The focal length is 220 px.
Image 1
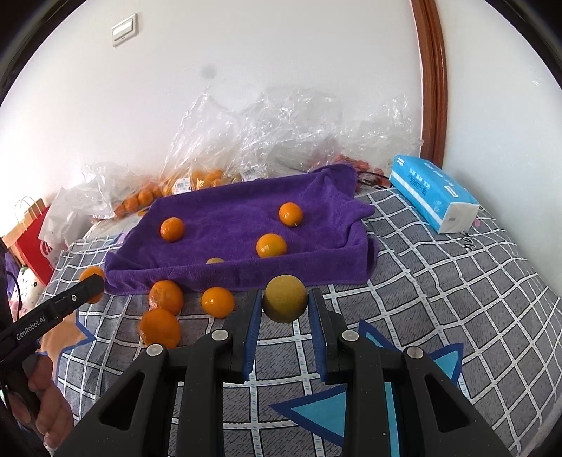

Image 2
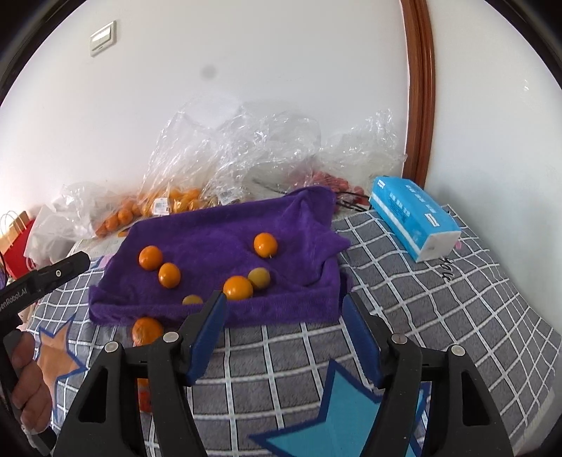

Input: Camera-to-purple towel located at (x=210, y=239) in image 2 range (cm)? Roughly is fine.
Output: I'd say 34 cm.
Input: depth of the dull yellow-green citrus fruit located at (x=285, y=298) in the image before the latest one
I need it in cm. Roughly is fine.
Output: Around 11 cm.
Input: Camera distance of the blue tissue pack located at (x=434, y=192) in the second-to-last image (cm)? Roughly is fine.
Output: It's roughly 25 cm from the lens.
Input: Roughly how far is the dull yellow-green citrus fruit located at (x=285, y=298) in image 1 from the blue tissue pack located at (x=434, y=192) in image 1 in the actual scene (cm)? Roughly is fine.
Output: About 27 cm, straight-line.
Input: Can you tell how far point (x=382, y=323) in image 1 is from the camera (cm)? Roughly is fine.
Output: About 17 cm.
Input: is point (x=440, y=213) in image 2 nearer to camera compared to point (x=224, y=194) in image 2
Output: yes
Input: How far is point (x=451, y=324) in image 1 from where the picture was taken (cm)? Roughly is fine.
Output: Somewhere near 15 cm.
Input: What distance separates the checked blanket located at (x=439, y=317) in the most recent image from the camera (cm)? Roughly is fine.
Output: It's 20 cm away.
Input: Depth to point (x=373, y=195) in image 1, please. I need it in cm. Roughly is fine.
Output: Around 34 cm.
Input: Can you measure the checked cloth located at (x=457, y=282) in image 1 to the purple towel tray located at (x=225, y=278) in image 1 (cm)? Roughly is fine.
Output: Roughly 26 cm in a straight line.
